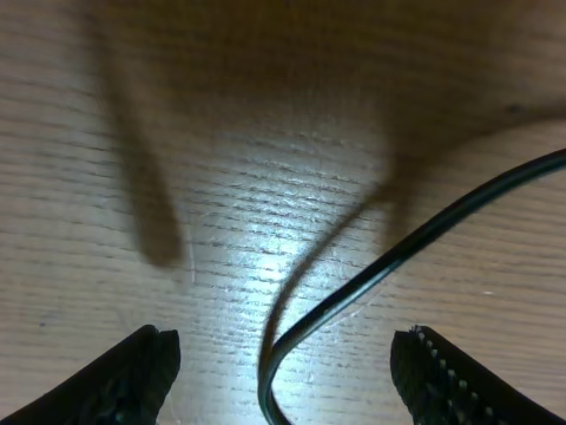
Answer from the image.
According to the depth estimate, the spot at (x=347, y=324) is 12.1 centimetres from the camera.
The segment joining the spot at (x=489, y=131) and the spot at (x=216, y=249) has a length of 7.6 centimetres.
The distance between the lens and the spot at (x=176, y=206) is 9.8 centimetres.
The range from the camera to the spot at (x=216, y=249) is 10.5 centimetres.
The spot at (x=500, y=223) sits 10.5 centimetres from the camera.
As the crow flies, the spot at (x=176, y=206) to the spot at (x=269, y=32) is 4.7 centimetres.
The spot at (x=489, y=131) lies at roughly 9.2 centimetres from the camera.
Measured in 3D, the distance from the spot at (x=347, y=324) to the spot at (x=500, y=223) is 5.4 centimetres.
